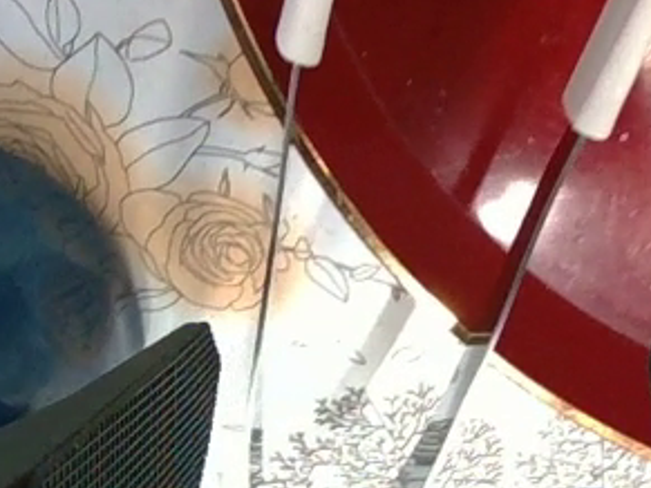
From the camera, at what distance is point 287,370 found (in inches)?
8.29

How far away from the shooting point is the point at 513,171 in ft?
0.592

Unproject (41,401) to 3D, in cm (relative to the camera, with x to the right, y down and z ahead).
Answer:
(-4.2, 2.4, 15.3)

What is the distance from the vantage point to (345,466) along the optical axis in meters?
0.220

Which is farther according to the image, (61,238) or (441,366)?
(441,366)

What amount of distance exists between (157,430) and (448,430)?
106mm

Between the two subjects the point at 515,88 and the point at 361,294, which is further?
the point at 361,294

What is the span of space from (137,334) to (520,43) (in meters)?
0.097

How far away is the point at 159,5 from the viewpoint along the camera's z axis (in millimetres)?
179

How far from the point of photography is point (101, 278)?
0.184m

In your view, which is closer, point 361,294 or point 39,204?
point 39,204

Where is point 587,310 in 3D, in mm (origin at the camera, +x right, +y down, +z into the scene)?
(53, 13, 190)

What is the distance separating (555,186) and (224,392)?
0.280 ft

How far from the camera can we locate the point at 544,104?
17.5 centimetres

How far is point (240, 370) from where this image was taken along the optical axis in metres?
0.212

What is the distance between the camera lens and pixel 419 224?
17.3 centimetres

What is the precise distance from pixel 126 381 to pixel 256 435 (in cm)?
10.2

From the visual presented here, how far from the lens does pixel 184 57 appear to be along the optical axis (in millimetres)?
183

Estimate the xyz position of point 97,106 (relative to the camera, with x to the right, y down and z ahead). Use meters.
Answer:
(-0.043, -0.026, 0.189)

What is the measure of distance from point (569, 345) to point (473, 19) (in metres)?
0.064

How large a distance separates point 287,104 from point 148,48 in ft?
0.129
